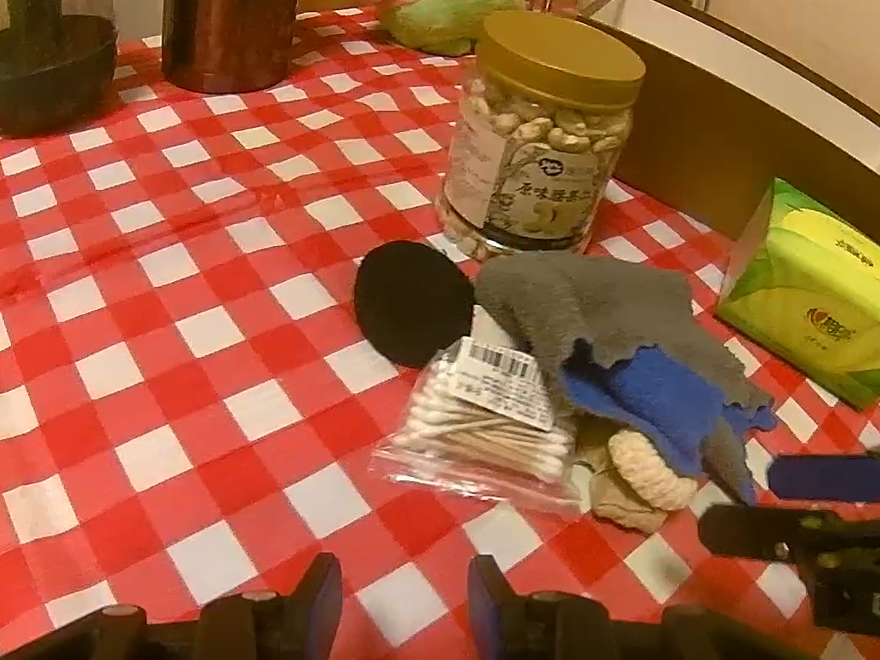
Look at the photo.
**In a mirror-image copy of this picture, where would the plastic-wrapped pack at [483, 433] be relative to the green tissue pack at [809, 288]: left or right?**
right

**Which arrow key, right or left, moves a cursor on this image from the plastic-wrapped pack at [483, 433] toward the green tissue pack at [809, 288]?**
right

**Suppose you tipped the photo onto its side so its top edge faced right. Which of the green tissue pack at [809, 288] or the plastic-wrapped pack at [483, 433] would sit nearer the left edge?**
the plastic-wrapped pack

